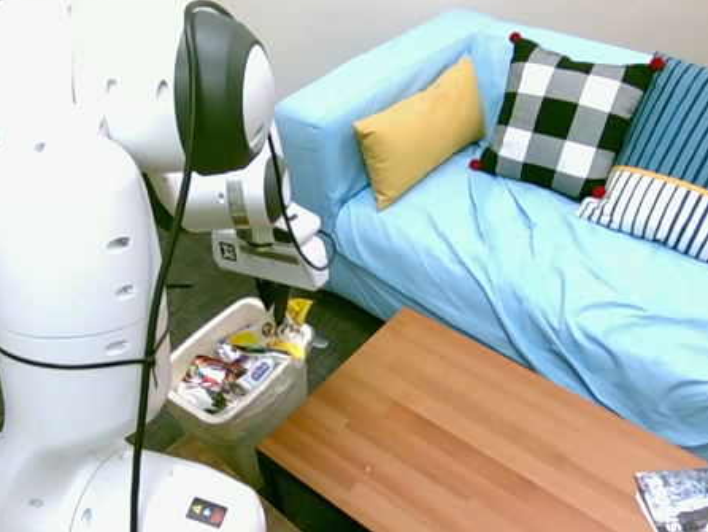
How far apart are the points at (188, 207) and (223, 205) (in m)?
0.04
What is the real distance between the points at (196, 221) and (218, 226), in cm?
2.9
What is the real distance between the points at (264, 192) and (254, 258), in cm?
20.5
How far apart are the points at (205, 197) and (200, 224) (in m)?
0.04
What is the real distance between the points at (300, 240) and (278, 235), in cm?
3.4
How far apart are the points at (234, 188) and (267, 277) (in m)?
0.24
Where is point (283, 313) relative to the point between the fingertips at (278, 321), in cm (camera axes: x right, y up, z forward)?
1.0, 1.3, -1.5
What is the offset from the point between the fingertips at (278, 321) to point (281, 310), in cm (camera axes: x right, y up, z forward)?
0.8, 1.8, -2.5
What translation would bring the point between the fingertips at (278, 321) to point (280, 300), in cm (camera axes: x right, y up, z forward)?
0.8, 3.2, -4.4
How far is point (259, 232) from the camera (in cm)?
91.5
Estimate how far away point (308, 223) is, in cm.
92.1
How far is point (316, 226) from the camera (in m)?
0.93
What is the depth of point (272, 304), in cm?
103.6
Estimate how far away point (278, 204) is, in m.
0.81
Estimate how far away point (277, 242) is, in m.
0.92
